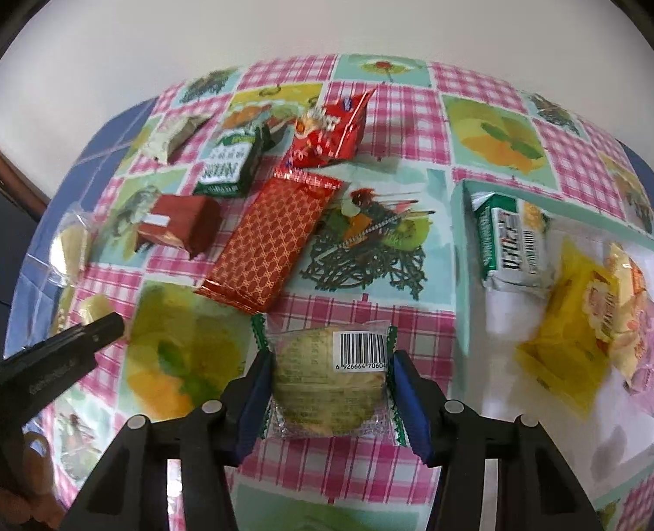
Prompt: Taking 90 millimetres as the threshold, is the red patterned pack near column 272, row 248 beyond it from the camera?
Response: yes

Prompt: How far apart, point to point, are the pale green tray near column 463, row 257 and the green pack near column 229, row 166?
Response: about 183 millimetres

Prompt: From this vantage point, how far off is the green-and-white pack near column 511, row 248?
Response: about 135 millimetres

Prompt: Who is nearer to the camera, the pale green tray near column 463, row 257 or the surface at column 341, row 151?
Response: the pale green tray near column 463, row 257

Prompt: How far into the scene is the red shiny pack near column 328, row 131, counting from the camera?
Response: about 175 millimetres

